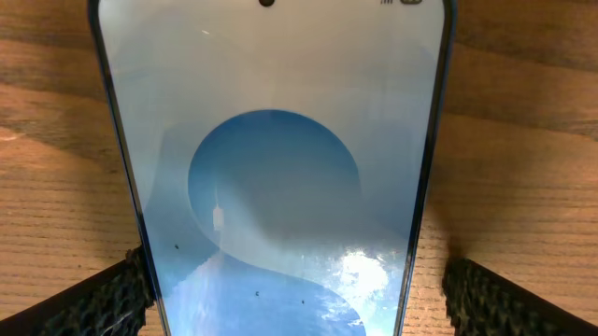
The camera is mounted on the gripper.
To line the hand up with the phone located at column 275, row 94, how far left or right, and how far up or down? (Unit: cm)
left by 0.5, up by 5.7
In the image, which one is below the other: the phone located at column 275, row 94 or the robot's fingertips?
the robot's fingertips
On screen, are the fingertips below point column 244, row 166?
yes
